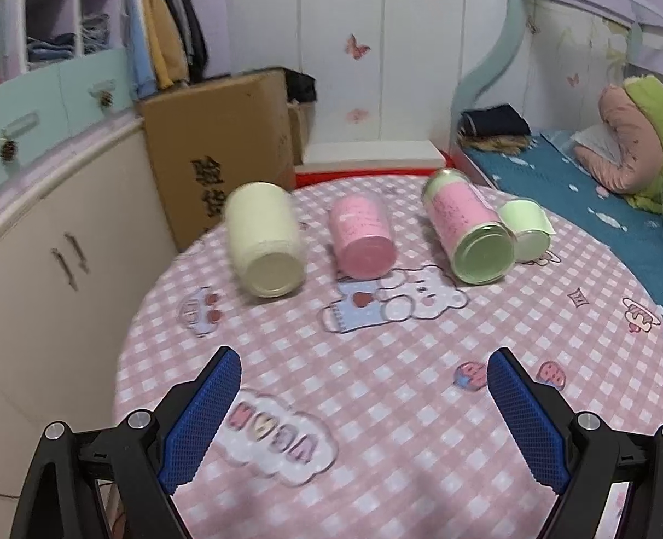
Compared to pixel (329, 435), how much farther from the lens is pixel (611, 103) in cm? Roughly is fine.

77 cm

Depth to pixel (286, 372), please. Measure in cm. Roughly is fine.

25 cm

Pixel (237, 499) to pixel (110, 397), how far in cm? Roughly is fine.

86 cm

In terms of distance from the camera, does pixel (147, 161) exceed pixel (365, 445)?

yes

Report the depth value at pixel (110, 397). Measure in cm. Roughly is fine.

76 cm

